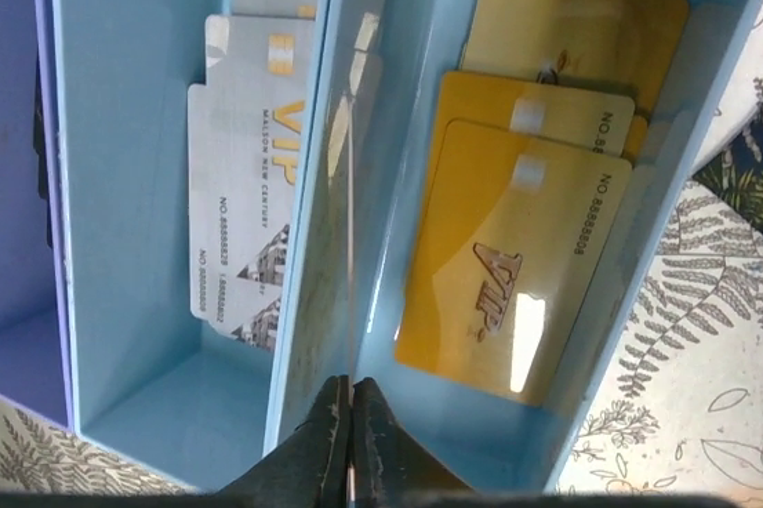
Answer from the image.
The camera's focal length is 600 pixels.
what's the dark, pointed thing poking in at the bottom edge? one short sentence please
it's the pair of jaws on the gripper.
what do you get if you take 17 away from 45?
28
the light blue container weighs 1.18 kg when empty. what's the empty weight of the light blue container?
1.18 kg
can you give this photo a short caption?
gold and silver vip cards in blue compartments
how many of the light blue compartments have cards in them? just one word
two
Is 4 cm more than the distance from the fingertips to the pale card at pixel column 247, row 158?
Nope.
